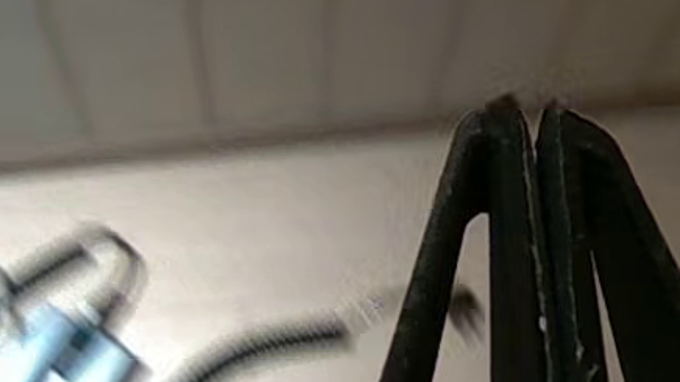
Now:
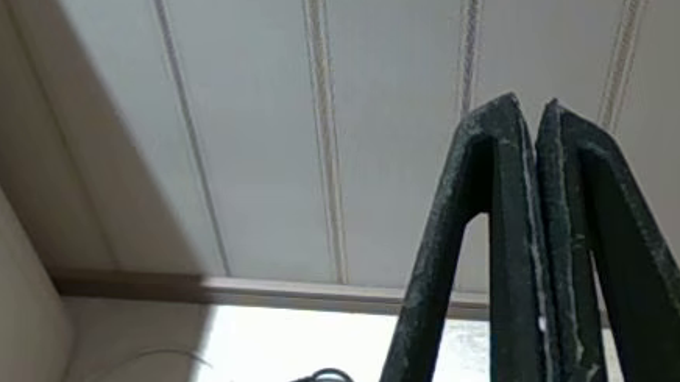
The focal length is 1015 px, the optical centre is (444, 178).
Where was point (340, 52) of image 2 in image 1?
out of view
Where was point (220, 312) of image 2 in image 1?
out of view
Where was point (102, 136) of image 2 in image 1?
out of view
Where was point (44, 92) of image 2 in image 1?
out of view
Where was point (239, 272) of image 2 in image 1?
out of view
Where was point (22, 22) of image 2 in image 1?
out of view
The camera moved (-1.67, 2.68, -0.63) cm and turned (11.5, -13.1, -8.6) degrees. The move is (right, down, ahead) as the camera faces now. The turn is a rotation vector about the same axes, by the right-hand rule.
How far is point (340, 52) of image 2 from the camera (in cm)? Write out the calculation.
Same point in image 1: out of view, so can't triangulate
Depth by eye ~ 83.0 cm
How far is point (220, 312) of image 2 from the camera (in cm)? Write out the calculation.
Same point in image 1: out of view, so can't triangulate
Depth by eye ~ 115.1 cm
